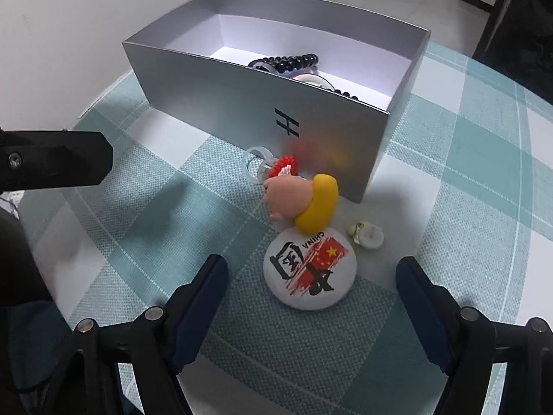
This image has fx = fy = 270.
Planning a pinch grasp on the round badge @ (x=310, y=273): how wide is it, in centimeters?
Close to 4.2 centimeters.

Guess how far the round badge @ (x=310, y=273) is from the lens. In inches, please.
Somewhere near 4.4 inches.

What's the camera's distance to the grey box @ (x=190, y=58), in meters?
Around 0.108 meters.

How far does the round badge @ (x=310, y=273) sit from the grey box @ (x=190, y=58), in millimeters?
The distance is about 116 millimeters.

